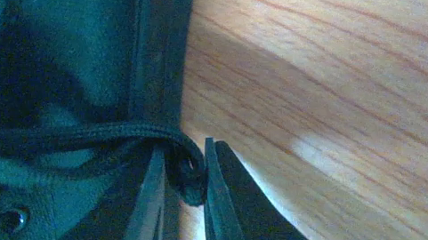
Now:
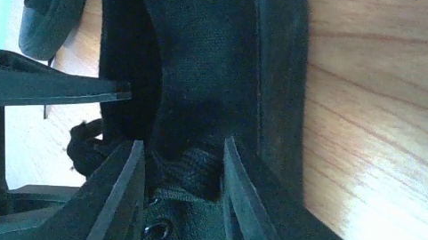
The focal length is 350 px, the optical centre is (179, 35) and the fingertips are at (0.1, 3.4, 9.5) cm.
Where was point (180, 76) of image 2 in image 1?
out of view
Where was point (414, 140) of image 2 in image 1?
[304, 56]
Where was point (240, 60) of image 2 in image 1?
out of view
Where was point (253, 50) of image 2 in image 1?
out of view
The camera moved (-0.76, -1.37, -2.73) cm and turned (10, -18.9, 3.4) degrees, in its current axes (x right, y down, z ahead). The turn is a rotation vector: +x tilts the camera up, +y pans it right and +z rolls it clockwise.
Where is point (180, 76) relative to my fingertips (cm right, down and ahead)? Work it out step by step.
Same point in image 1: out of view, so can't triangulate
Depth by eye ~ 12.1 cm
Right of the camera = (x - centre x) * depth / focal length = (180 - 179) * 12.1 / 350 = 0.0 cm
Down from the camera = (y - centre y) * depth / focal length = (76 - 35) * 12.1 / 350 = 1.4 cm
From the fingertips = (right, down, depth) - fingertips = (0.0, 1.4, 12.1) - (0.1, 3.4, 9.5) = (-0.1, -2.0, 2.6) cm
If I closed now, would that point be between the fingertips? no
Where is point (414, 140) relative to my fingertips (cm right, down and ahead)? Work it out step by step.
Same point in image 1: (304, 56)
Lens distortion: small
Without the rotation = (304, 56) rotated by (-10, 18.9, -3.4) degrees = (468, 117)
Disparity in x = 468 - 414 = 54 px
Pixels from centre = 468 - 179 = 289 px
Depth = (focal length * move right - pixels from centre * move ahead) / disparity = (350 * (-0.76) - 289 * (-2.73)) / 54 = (-266 - (-788.97)) / 54 = 522.97 / 54 = 9.7 cm
Right of the camera = (x - centre x) * depth / focal length = (414 - 179) * 9.7 / 350 = 6.5 cm
Down from the camera = (y - centre y) * depth / focal length = (140 - 35) * 9.7 / 350 = 2.9 cm
From the fingertips = (right, down, depth) - fingertips = (6.5, 2.9, 9.7) - (0.1, 3.4, 9.5) = (6.4, -0.5, 0.2) cm
If I closed now, would that point be between the fingertips? no
